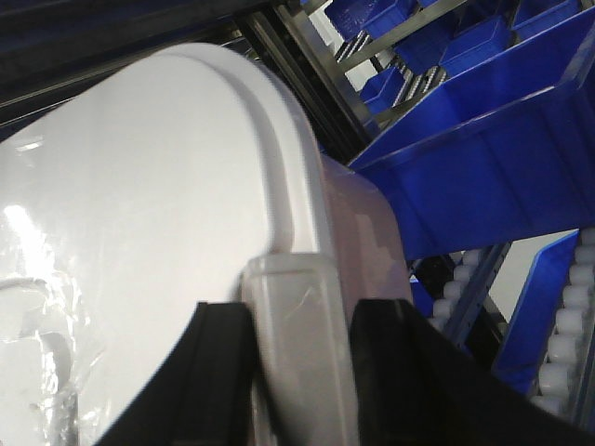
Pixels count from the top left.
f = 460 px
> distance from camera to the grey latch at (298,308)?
I'd say 4.1in.
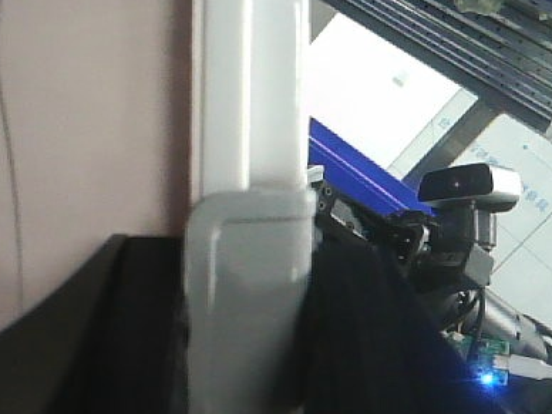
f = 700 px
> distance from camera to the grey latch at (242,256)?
I'd say 3.8in.
